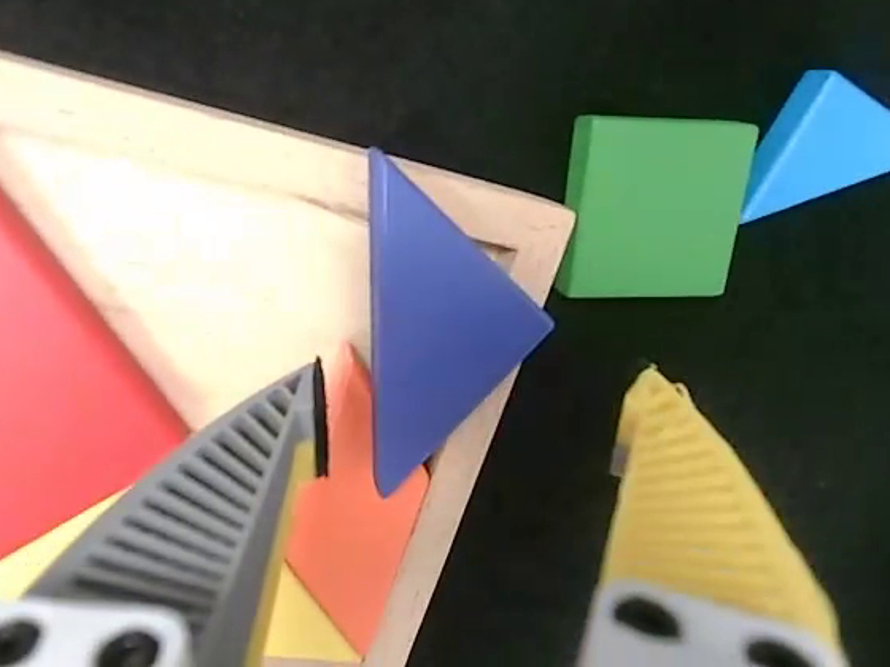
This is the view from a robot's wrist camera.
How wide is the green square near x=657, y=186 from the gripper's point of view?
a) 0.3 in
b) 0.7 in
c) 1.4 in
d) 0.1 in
c
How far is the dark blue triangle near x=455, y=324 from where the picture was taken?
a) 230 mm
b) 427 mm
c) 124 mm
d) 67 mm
c
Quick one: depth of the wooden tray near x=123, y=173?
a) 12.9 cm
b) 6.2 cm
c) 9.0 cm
a
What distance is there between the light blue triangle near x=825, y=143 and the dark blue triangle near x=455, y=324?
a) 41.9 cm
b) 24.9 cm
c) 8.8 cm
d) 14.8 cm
c
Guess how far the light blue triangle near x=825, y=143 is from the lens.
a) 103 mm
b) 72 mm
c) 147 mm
c
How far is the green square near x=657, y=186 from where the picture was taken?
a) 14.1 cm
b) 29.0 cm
a
